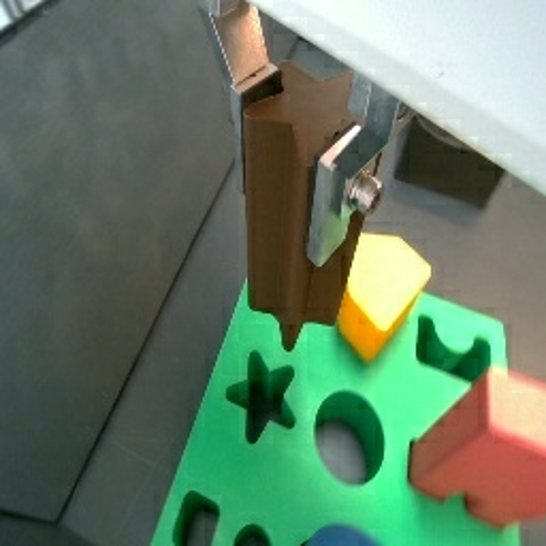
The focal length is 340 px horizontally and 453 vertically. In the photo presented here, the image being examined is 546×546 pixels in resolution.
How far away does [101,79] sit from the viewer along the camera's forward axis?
1.072 feet

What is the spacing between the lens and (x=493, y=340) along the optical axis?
289mm

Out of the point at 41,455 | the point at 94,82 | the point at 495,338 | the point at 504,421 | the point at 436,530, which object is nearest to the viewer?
the point at 504,421

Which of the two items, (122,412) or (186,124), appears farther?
(186,124)

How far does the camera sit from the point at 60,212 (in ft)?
0.938

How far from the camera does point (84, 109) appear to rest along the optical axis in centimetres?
31.1

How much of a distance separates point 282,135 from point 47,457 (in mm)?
265

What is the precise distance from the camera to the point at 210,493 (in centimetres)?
22.9

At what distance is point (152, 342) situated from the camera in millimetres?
335

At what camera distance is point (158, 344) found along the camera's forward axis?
0.334 metres

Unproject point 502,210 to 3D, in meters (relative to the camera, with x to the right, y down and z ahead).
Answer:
(0.308, -0.064, 0.432)

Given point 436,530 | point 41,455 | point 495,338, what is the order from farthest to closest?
point 495,338 → point 41,455 → point 436,530

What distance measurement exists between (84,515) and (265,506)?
15.3cm

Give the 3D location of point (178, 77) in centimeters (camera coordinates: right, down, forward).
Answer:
(-10.5, -17.7, 39.6)

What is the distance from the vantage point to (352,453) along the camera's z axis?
28.8 centimetres

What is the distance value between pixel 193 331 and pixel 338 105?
25.0 cm

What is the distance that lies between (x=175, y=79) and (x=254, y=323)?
9.83 inches

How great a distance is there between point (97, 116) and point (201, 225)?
13.9cm

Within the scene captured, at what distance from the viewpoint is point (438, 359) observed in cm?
29.8

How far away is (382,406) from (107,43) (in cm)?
36.6

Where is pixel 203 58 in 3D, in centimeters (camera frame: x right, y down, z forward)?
(-8.1, -21.1, 43.0)

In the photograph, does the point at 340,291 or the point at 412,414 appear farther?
the point at 412,414
